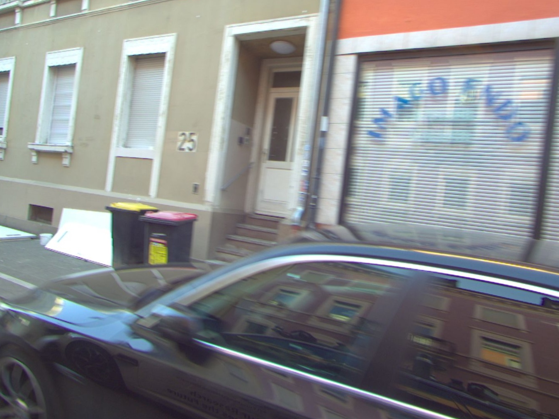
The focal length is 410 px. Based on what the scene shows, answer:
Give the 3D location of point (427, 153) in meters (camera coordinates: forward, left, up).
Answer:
(5.11, -1.81, 0.67)

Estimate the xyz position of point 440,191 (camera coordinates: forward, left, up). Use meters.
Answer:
(5.05, -1.94, 0.21)

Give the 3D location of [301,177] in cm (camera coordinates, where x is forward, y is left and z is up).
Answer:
(578, -30, 44)

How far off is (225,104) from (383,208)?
2.92m

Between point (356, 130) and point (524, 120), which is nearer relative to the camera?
point (524, 120)

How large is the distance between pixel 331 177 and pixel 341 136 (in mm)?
534

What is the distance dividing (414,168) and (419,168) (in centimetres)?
7

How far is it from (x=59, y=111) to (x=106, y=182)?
8.13 feet

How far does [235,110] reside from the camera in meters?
6.68

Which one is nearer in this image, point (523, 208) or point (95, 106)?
point (523, 208)

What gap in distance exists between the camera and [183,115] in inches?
268

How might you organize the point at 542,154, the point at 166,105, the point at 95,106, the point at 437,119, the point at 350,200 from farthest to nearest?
1. the point at 95,106
2. the point at 166,105
3. the point at 350,200
4. the point at 437,119
5. the point at 542,154

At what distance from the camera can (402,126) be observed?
5.28 m

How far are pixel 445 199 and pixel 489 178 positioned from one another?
0.52 metres

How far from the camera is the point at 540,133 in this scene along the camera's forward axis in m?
4.61

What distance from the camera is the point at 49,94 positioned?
8.80 metres

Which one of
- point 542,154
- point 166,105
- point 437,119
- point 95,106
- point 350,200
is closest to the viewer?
point 542,154

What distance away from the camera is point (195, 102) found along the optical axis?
22.0 feet

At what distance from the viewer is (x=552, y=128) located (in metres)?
4.42

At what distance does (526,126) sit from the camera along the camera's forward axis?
15.1 feet

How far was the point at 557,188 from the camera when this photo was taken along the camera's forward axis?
4.50 m

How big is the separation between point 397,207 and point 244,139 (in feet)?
9.64

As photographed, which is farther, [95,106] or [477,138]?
[95,106]
